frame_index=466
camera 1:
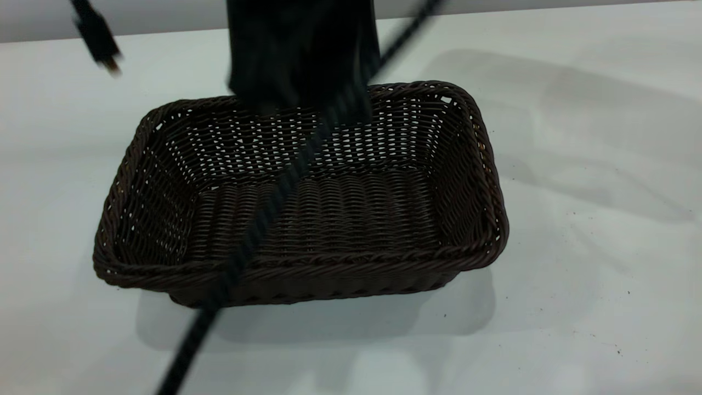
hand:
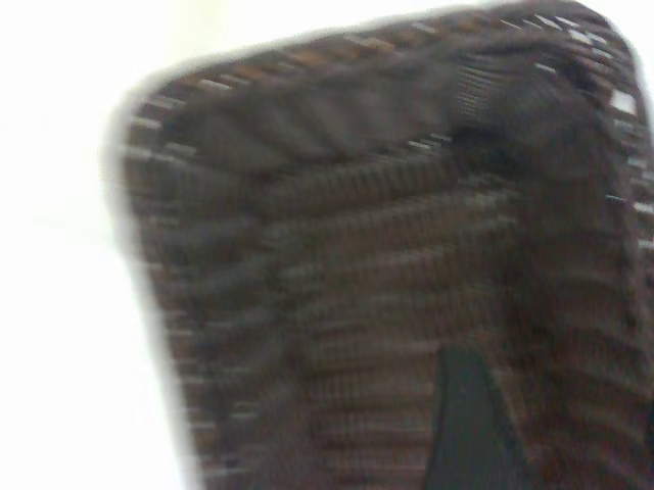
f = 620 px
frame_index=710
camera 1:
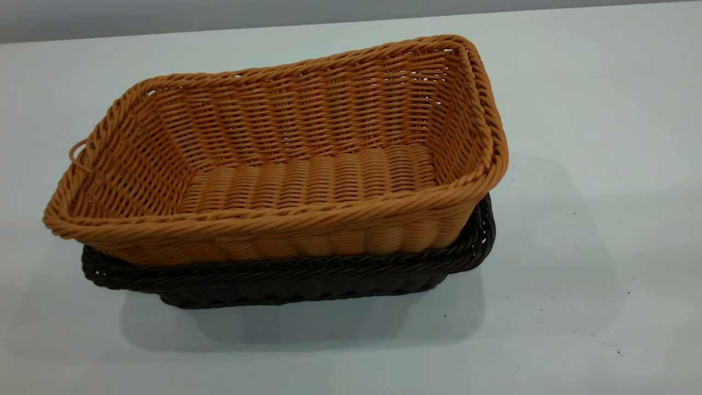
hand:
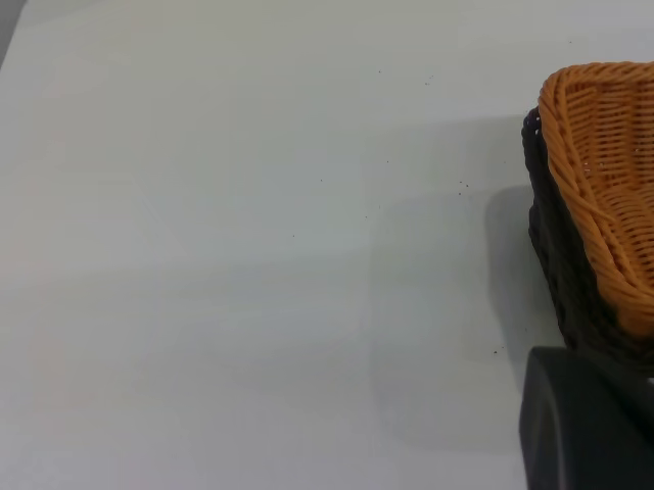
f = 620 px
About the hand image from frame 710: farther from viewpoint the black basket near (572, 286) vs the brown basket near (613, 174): the brown basket
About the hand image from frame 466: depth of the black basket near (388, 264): 33.5 centimetres
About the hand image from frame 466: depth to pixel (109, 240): 36.6 centimetres
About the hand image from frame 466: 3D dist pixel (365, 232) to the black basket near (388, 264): 2.2 centimetres
